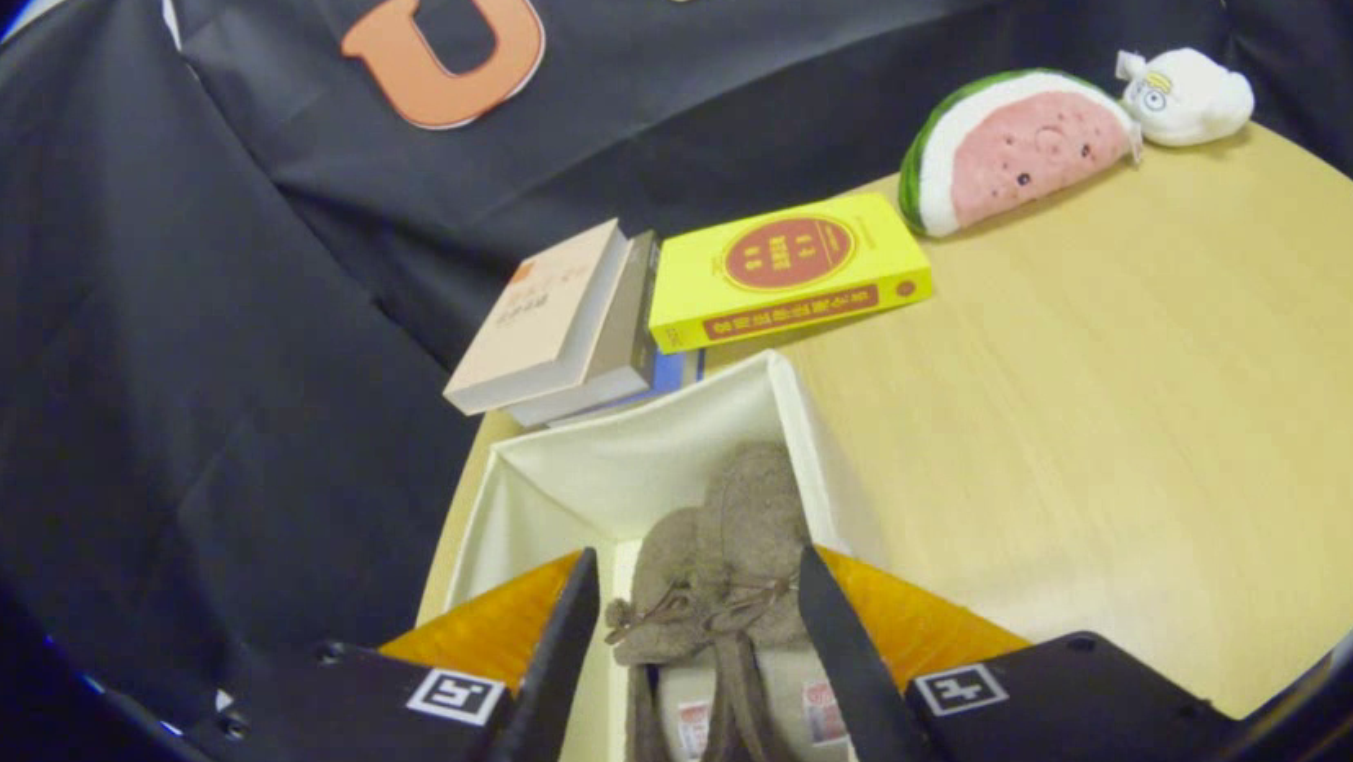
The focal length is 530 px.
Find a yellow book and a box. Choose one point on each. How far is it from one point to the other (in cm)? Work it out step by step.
Yellow book: pixel (808, 264), depth: about 51.1 cm
Box: pixel (590, 476), depth: about 32.3 cm
Difference in the image plane: about 25.1 cm
Depth difference = 51.1 - 32.3 = 18.8 cm
Straight-line distance = sqrt(difference in the image plane^2 + depth difference^2) = sqrt(25.1^2 + 18.8^2) = 31.4 cm
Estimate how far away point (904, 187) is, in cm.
53.4
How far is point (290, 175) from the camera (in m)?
0.70
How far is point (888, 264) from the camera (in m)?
0.48
